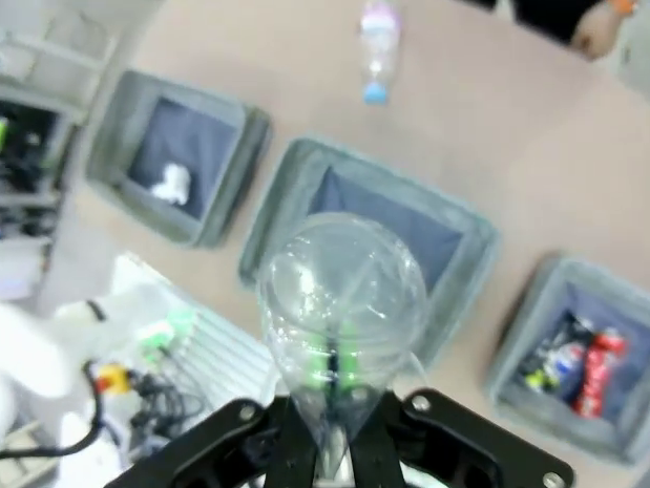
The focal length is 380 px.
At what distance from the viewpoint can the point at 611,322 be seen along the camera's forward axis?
16.61 inches

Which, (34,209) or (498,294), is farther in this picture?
(34,209)

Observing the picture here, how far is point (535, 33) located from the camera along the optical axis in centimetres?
43.6

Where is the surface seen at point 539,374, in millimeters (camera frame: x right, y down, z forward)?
(278, 167, 424)

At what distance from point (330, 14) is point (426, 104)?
0.213 metres

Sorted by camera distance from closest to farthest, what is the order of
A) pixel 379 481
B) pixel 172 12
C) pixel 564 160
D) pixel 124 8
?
pixel 379 481 → pixel 564 160 → pixel 172 12 → pixel 124 8

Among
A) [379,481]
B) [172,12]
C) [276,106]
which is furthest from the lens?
[172,12]

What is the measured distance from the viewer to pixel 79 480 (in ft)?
2.611

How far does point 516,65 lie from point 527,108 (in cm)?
6.5

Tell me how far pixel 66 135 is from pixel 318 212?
213.3 cm

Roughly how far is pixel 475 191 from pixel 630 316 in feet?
0.971

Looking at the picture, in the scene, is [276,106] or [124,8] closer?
[276,106]

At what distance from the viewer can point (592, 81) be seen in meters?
0.417

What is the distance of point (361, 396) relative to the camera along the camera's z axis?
10.5cm

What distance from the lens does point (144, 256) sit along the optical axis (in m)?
0.635

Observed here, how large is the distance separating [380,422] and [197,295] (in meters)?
0.556

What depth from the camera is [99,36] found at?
1861 millimetres

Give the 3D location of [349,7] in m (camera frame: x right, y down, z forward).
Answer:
(0.038, -0.364, 0.513)

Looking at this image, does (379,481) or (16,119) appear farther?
(16,119)

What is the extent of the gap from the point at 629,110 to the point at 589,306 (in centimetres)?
29.1

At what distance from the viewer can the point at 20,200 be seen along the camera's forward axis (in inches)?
68.74

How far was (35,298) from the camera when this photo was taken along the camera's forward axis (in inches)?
81.73

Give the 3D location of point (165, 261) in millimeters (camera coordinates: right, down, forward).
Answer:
(-275, 30, 623)
